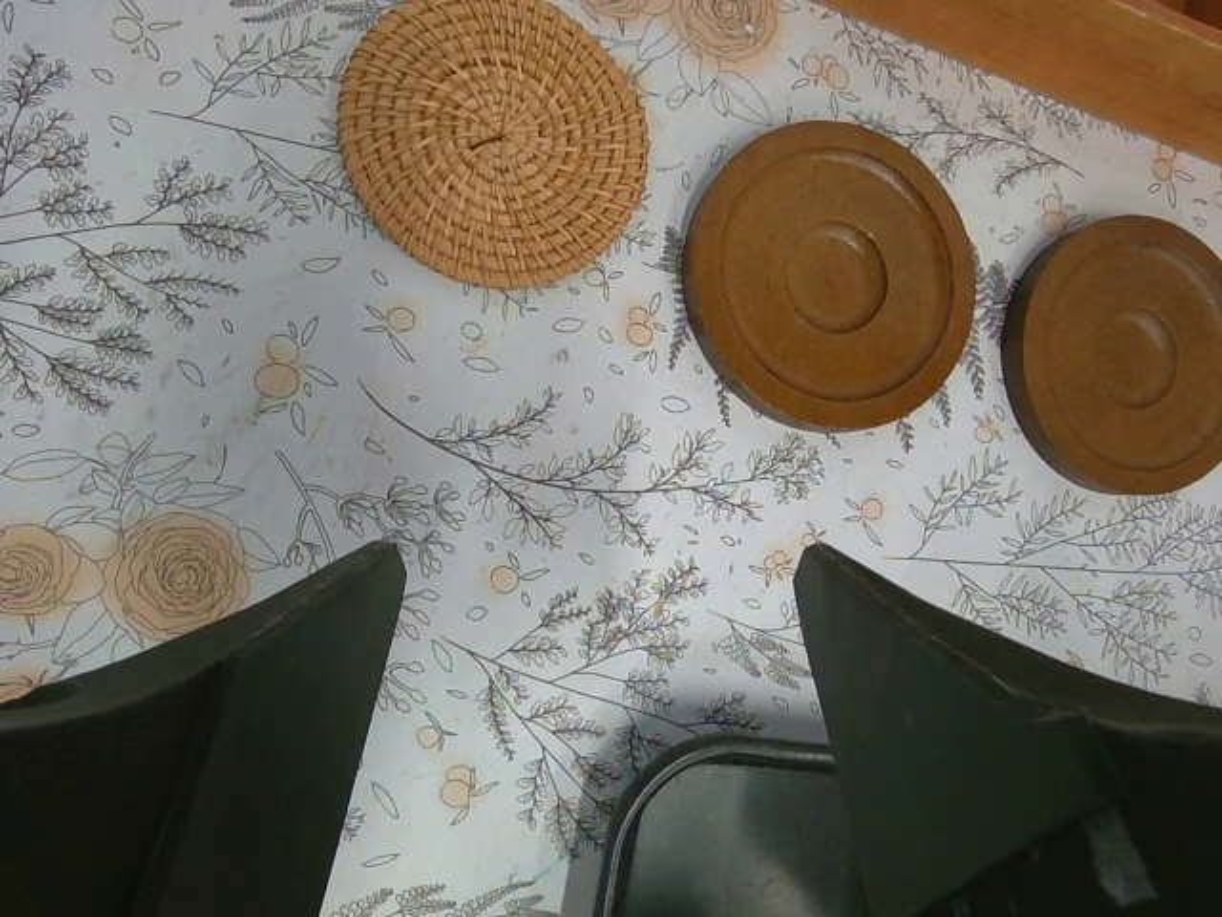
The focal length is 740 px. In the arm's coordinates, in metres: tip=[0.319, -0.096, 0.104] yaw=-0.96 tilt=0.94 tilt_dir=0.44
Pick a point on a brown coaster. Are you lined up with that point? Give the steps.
Brown coaster: pixel (1114, 323)
Going straight down, the gripper lands at: (534, 538)
Offset right in the image ~ 0.225 m
Offset up in the image ~ 0.082 m
Image right, in the arm's axes = (cos(yaw), sin(yaw)) = (cos(-0.96), sin(-0.96)) = (0.574, -0.819)
Image up, in the arm's axes = (-sin(yaw), cos(yaw)) = (0.819, 0.574)
Move = offset right * image right + offset up * image up = 0.225 * (0.574, -0.819) + 0.082 * (0.819, 0.574) = (0.196, -0.137) m
Target = tip + move = (0.319, -0.096) + (0.196, -0.137) = (0.515, -0.233) m
Distance to move = sqrt(0.196**2 + (-0.137)**2) = 0.239 m
Lined up (within 0.02 m)? 0.239 >= 0.02, so no
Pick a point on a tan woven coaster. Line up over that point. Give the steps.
Tan woven coaster: pixel (493, 138)
Going straight down, the gripper lands at: (534, 538)
Offset right in the image ~ -0.016 m
Offset up in the image ~ 0.129 m
Image right, in the arm's axes = (cos(yaw), sin(yaw)) = (cos(-0.96), sin(-0.96)) = (0.574, -0.819)
Image up, in the arm's axes = (-sin(yaw), cos(yaw)) = (0.819, 0.574)
Move = offset right * image right + offset up * image up = -0.016 * (0.574, -0.819) + 0.129 * (0.819, 0.574) = (0.096, 0.087) m
Target = tip + move = (0.319, -0.096) + (0.096, 0.087) = (0.415, -0.009) m
Distance to move = sqrt(0.096**2 + 0.087**2) = 0.130 m
Lined up to begin with (within 0.02 m)? 0.130 >= 0.02, so no
